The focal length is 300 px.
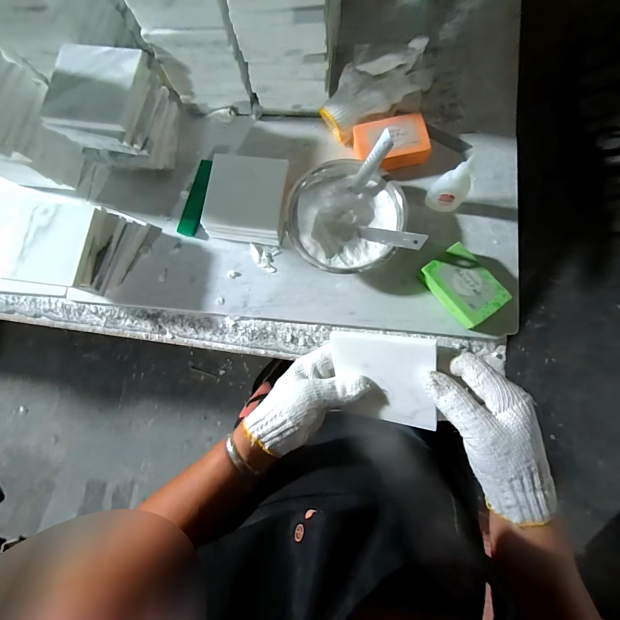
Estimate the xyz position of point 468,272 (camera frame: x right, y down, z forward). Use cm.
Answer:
(19.1, -4.5, 36.3)

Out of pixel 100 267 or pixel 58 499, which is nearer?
pixel 100 267

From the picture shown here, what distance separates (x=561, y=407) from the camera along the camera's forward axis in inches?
43.79

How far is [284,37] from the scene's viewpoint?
33.5 centimetres

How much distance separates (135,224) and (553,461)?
1466mm

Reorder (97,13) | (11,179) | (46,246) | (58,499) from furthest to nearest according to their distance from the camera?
(58,499), (11,179), (97,13), (46,246)

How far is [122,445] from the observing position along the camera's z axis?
1.162 m

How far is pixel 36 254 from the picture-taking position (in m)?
0.356

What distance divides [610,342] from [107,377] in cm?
195.8

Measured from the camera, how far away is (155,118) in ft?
1.299

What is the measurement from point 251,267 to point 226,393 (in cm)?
89.4

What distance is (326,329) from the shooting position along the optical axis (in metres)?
0.403

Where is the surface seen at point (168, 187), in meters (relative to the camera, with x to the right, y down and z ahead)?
(-0.209, -0.180, 0.443)

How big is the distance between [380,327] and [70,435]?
135.0 cm

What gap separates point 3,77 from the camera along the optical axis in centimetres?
32.5

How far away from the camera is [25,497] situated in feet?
3.709

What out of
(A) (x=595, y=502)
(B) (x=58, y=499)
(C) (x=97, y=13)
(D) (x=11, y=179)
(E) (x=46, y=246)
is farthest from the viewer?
(B) (x=58, y=499)

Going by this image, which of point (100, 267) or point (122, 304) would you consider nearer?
point (100, 267)

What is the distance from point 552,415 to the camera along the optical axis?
3.655 ft

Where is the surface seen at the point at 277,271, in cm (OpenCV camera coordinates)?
(-4.4, -5.2, 41.1)

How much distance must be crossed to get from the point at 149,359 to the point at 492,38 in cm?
131.3

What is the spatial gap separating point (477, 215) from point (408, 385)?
0.264m

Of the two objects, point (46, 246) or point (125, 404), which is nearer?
point (46, 246)
